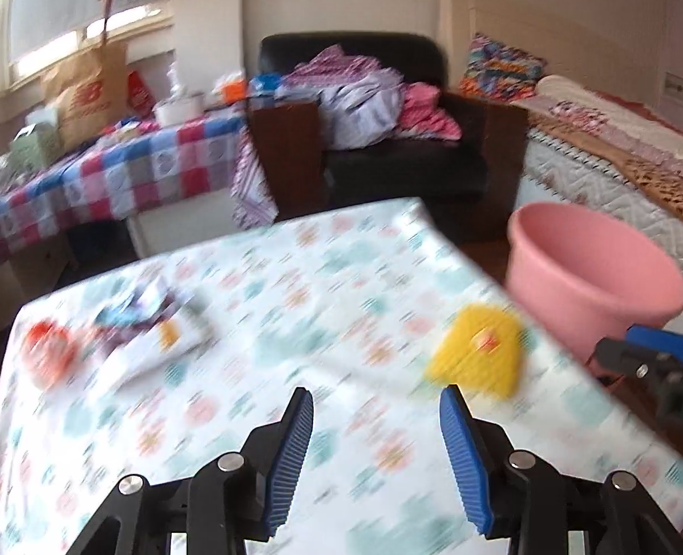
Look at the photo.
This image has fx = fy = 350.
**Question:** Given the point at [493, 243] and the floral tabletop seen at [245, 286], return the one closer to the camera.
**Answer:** the floral tabletop seen at [245, 286]

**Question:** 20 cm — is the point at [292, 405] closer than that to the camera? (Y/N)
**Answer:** Y

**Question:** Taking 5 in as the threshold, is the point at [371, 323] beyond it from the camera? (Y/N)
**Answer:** Y

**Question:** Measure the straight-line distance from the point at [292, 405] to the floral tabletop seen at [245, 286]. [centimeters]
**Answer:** 24 cm

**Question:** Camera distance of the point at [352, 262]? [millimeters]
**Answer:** 350 mm

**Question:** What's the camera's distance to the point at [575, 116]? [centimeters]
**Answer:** 103 cm

